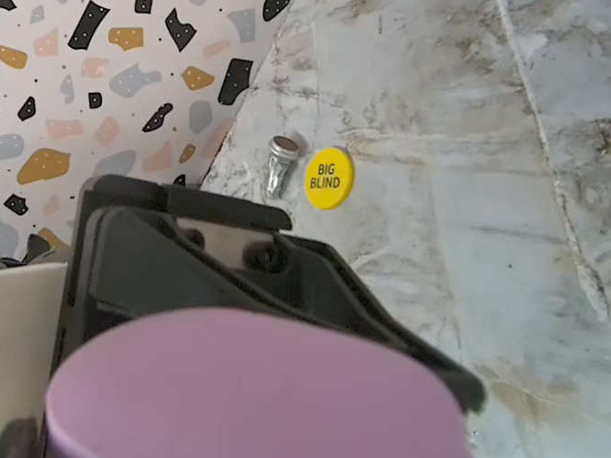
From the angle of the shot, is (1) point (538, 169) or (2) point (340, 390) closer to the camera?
(2) point (340, 390)

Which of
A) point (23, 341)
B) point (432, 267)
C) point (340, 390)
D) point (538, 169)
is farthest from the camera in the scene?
point (432, 267)

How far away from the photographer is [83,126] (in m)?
0.645

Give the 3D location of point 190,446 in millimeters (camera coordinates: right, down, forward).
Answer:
(-15, 25, 81)

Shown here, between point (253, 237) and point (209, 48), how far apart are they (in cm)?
55.9

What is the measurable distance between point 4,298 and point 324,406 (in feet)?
0.307

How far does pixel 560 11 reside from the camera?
43.5cm

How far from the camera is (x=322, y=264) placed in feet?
0.518

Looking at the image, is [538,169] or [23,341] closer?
[23,341]

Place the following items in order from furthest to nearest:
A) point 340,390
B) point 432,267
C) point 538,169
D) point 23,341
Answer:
point 432,267
point 538,169
point 23,341
point 340,390

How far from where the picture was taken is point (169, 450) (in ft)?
0.265

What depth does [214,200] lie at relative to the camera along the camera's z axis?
17.1cm

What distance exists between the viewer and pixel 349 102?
54.9 centimetres

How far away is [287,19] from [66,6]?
0.231 m

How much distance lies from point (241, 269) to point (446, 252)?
0.329 meters

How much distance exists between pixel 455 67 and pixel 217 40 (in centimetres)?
29.8

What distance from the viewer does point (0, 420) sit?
0.146m

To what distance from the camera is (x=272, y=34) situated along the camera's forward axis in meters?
0.713

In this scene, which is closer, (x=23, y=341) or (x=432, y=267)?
(x=23, y=341)

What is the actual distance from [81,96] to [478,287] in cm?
42.2

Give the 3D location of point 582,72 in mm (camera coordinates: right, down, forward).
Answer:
(163, -94, 420)

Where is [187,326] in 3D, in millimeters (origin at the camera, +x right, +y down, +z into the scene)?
(-19, 14, 101)

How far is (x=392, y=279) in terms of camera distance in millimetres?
493
